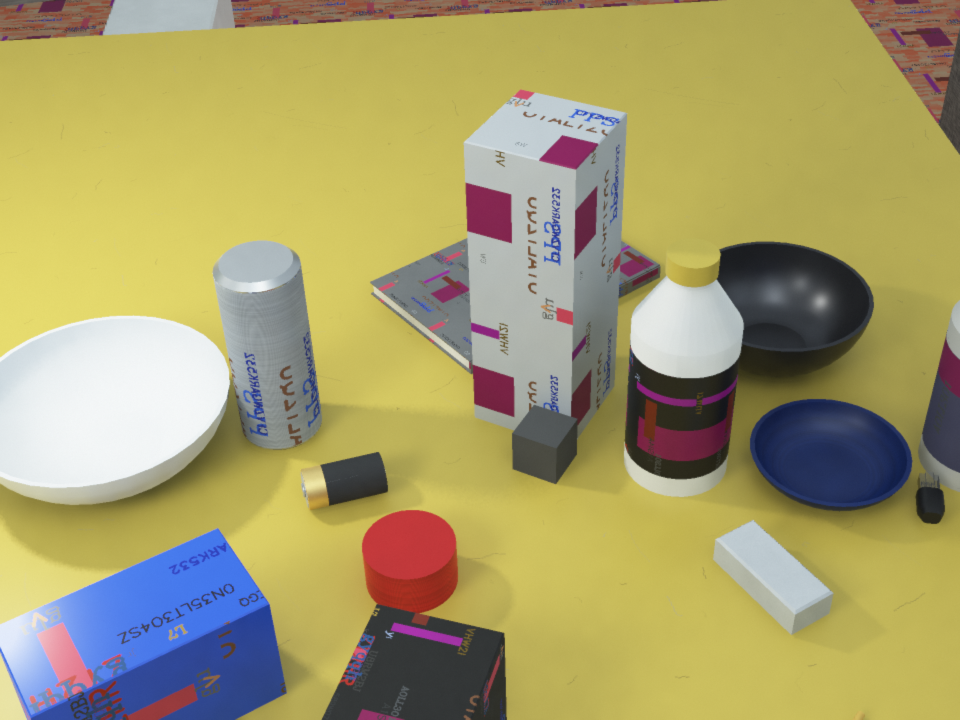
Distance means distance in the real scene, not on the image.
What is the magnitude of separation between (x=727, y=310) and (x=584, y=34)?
65.5 centimetres

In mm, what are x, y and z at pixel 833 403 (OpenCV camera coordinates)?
(228, 28, 847)

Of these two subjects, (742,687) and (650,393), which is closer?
(742,687)

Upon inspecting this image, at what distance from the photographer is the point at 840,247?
40.27 inches

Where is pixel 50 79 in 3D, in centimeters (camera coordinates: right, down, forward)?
(-42.1, -27.5, 128.7)

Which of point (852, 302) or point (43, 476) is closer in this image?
point (43, 476)

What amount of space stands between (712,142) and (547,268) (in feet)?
1.44

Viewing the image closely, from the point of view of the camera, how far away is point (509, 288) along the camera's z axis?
2.609ft

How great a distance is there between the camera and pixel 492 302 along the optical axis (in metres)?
0.81

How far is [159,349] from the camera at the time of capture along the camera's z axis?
90.0 cm

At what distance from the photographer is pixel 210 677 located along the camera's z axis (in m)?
0.67

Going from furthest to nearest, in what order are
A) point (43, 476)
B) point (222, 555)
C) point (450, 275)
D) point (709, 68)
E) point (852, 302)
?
point (709, 68)
point (450, 275)
point (852, 302)
point (43, 476)
point (222, 555)

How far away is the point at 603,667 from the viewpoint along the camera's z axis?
28.16 inches

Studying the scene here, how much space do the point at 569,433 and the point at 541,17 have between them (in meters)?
0.68

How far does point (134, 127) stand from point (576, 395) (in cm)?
58.3

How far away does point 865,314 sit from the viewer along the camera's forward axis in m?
0.89

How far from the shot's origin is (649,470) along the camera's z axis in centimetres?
81.0
